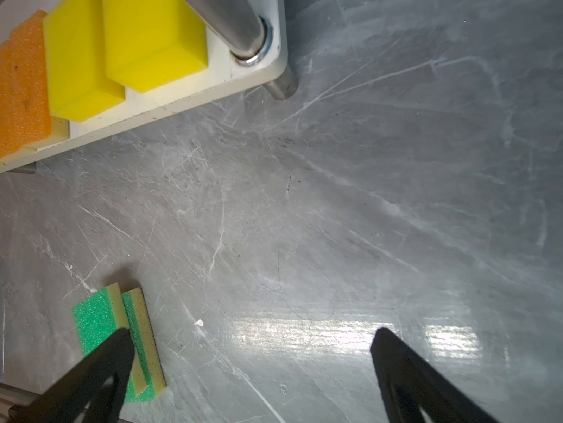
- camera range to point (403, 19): 18.0 cm
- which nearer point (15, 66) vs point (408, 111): point (408, 111)
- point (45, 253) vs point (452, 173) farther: point (45, 253)
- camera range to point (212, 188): 24.0 cm
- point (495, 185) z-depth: 16.8 cm
